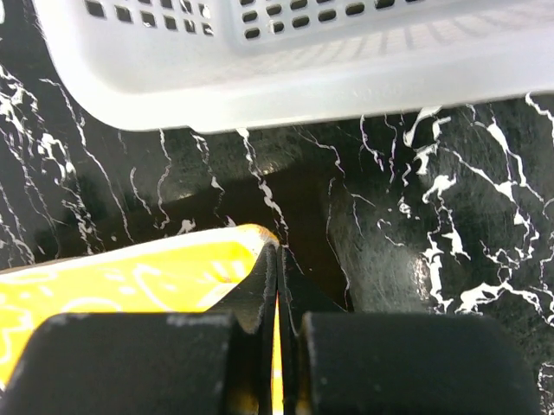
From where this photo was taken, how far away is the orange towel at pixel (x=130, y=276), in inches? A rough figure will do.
8
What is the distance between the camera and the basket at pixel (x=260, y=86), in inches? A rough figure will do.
5
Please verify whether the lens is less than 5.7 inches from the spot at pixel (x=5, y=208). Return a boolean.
false
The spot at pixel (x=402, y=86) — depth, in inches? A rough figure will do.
4
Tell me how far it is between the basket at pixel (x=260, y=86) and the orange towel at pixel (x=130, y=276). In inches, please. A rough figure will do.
6
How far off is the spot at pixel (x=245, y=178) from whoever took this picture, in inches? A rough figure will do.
10
